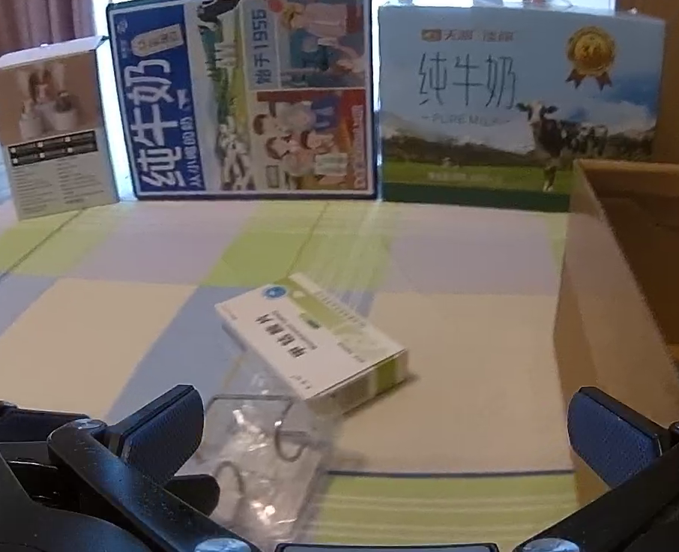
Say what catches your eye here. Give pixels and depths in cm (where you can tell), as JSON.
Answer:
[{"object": "medicine box", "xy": [313, 345], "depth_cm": 33.6}, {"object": "open cardboard box", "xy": [613, 322], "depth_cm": 20.2}, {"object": "cow", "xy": [556, 137], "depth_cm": 49.1}, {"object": "clear plastic bag", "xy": [267, 457]}, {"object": "blue milk carton", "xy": [240, 90], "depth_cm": 53.5}]

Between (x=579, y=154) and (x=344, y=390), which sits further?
(x=579, y=154)

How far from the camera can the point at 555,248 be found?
1.537 ft

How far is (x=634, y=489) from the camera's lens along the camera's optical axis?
0.07 meters

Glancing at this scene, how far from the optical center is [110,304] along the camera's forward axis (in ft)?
1.42

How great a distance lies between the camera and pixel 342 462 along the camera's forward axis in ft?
0.95

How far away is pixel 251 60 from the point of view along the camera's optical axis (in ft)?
1.70

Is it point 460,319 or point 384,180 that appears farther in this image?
point 384,180

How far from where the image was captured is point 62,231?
56.0cm

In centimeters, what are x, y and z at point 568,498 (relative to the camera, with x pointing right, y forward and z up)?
(11.3, 25.0, -11.3)

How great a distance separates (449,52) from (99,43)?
37.9cm

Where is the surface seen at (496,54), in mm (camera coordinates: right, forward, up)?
(141, 468, 202)

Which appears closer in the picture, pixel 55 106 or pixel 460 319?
pixel 460 319

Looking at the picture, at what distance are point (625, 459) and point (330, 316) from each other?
27.5 cm

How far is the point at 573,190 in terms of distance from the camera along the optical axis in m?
0.30

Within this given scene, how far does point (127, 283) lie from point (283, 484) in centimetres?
26.5

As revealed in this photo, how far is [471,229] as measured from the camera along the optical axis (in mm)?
509

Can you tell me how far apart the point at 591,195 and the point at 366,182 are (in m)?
0.34
